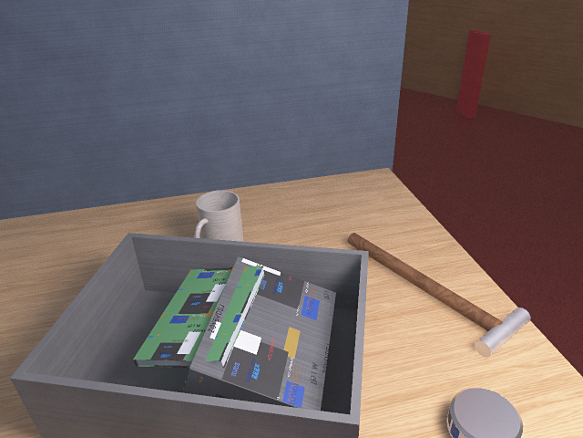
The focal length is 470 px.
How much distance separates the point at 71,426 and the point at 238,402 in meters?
0.23

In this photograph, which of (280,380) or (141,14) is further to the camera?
(141,14)

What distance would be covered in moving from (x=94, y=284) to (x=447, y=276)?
598 millimetres

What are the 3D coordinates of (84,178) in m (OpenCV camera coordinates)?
(-0.469, -0.092, 1.062)

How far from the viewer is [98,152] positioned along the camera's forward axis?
1039 mm

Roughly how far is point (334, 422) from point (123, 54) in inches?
31.88

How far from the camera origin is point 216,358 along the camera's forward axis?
1.842 feet

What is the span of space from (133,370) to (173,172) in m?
0.53

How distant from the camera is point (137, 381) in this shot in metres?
0.67

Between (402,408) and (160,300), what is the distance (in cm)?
43.6

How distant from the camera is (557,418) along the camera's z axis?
61.0 centimetres

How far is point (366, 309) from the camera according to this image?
789mm

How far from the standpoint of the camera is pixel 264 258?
757 millimetres

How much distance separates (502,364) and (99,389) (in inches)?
21.55

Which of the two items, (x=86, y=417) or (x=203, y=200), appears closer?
(x=86, y=417)

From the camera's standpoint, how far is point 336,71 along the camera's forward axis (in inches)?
41.98

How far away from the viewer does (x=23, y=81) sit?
0.93 metres

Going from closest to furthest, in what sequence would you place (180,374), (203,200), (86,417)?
(86,417) → (180,374) → (203,200)

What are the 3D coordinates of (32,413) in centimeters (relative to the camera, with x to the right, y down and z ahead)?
(-31.8, 23.8, 57.5)

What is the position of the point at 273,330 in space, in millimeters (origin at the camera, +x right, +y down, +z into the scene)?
(-24, 151, 633)

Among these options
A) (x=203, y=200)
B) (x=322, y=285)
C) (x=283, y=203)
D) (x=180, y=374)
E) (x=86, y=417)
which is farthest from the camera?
(x=283, y=203)

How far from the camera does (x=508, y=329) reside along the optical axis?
71.0 centimetres
